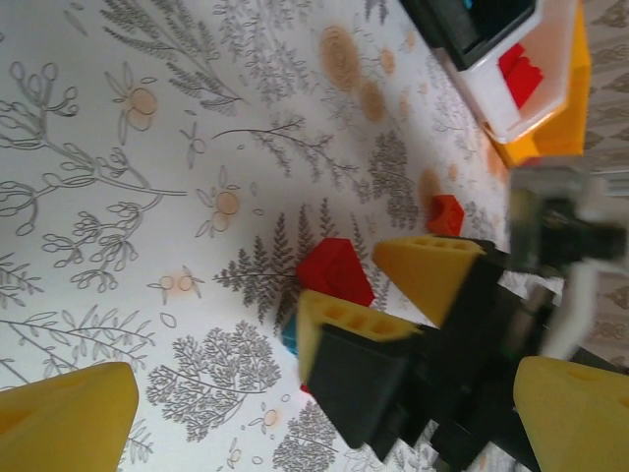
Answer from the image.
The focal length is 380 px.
For the orange brick @ x=445, y=214 to reach the blue brick @ x=289, y=337, which vertical direction in the image does it need to move? Answer: Down
The blue brick @ x=289, y=337 stays put; if you carried the orange brick @ x=445, y=214 there, would you move it right or left across the image? Answer: Left
Seen from the camera, does the orange brick @ x=445, y=214 have to move closer or farther to get over to the blue brick @ x=289, y=337? Answer: Closer
